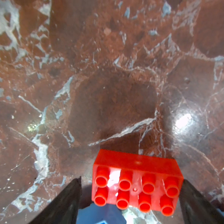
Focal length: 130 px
Query: What planar move lines the claw up with the red brick at pixel <135, 163>, no forward motion, in millimetres?
Result: 7 mm to the right and 14 mm up to line up with the red brick at pixel <135, 163>.
Query: Along the viewing direction, how far away is the red brick at pixel <135, 163>, in millimetres?
Result: Somewhere near 93 mm.
